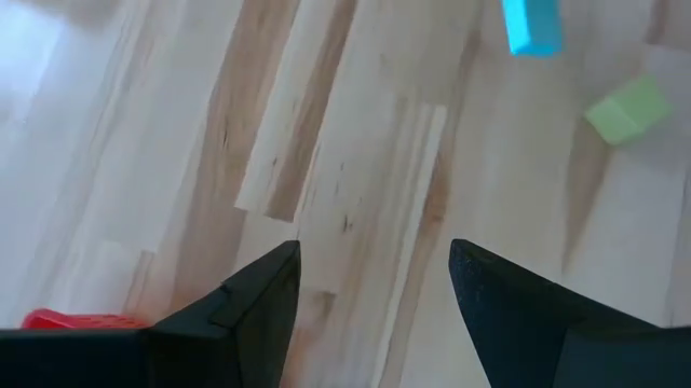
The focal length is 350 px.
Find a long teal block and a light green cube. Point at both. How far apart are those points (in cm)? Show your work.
Long teal block: at (531, 15), depth ≈ 20.6 cm
Light green cube: at (632, 108), depth ≈ 23.1 cm
Offset across the image ≈ 9.4 cm
Depth offset = 23.1 − 20.6 = 2.5 cm
Straight-line distance = √(offset across the image² + depth offset²) = √(9.4² + 2.5²) = 9.7 cm
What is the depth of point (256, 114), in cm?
26.6
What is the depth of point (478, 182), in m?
0.257
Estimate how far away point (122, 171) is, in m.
0.262
